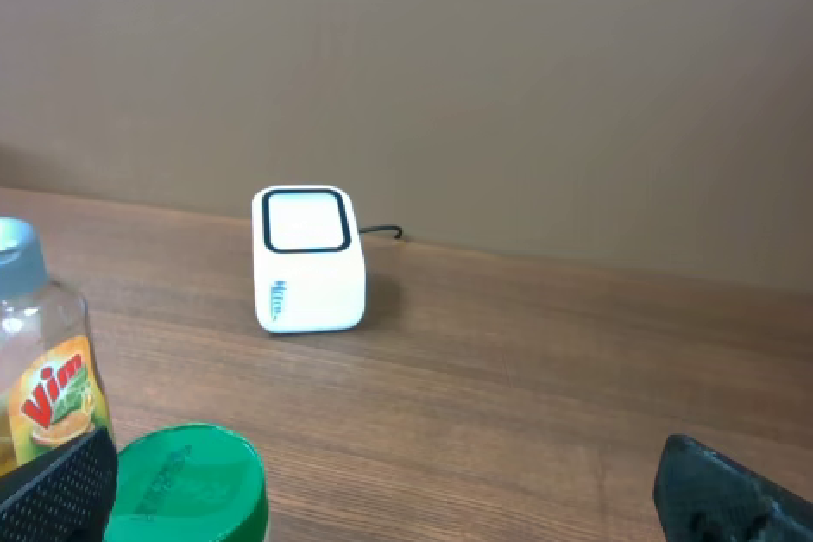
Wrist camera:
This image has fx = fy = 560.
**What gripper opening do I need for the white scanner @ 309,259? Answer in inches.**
Approximately 3.3 in

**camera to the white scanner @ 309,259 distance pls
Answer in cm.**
Approximately 44.7 cm

